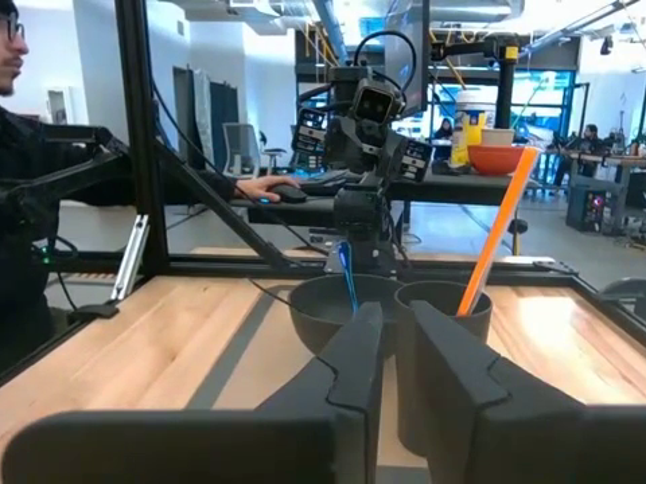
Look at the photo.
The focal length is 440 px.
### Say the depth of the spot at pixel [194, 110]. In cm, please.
517.6 centimeters

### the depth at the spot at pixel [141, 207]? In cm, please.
75.1 centimeters

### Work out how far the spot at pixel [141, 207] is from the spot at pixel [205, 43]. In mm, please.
5209 millimeters

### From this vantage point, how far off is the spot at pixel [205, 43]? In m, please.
5.302 meters

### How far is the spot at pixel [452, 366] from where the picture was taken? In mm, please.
73 millimeters

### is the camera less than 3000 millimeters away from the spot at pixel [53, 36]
nope

